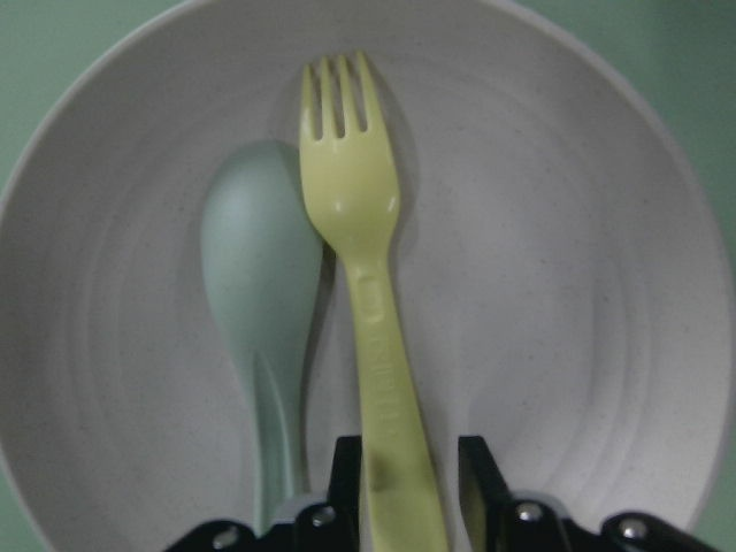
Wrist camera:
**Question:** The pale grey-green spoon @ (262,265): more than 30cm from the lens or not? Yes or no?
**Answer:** No

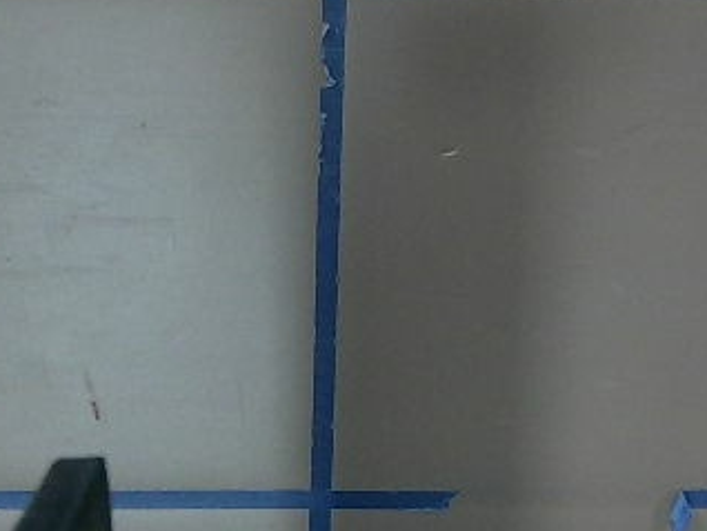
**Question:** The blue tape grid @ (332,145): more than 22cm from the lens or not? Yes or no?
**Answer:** Yes

